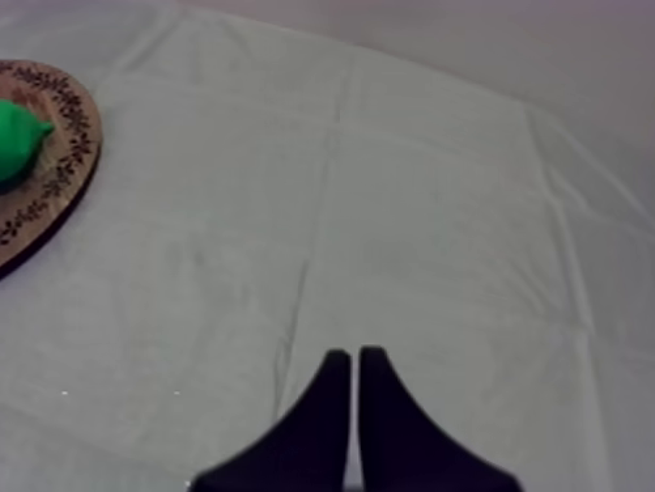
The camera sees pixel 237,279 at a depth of 329 mm.
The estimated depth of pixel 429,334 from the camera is 325 mm.
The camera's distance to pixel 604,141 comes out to 582 mm.
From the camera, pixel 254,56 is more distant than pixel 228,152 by 117 mm.
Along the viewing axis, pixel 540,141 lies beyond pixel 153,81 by 71 mm.
